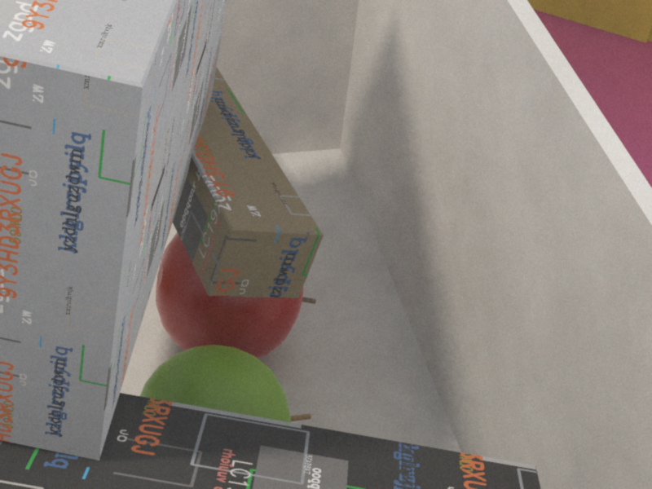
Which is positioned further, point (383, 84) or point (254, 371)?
point (383, 84)

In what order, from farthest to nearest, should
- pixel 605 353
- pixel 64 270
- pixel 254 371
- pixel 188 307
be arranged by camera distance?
pixel 188 307 > pixel 254 371 > pixel 605 353 > pixel 64 270

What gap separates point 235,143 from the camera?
0.574m

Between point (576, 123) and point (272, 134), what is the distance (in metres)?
0.326

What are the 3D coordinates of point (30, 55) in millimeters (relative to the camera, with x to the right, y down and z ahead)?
(-78, -50, 323)

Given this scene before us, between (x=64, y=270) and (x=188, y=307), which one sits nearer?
(x=64, y=270)

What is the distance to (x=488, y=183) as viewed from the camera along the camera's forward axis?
52.7cm

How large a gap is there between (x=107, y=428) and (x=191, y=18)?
145 millimetres

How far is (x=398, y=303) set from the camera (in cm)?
66.6

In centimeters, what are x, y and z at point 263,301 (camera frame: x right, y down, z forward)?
(-2.9, 2.7, 57.6)

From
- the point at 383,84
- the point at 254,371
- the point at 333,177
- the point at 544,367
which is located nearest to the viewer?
the point at 544,367

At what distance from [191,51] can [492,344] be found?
7.57 inches

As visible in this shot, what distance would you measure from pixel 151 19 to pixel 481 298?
9.82 inches

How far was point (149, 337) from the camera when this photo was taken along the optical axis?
63.1 centimetres

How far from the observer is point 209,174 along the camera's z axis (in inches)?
21.30

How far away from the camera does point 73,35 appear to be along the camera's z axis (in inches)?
13.14

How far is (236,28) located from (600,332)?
0.325 meters

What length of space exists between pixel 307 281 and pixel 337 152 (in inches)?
4.60

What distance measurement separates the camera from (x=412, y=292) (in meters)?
0.645

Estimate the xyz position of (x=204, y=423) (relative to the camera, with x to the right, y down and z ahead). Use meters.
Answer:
(-0.045, 0.067, 0.461)

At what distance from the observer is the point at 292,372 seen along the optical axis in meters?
0.622

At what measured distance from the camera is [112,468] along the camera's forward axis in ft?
1.387

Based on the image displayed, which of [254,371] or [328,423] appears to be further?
[328,423]
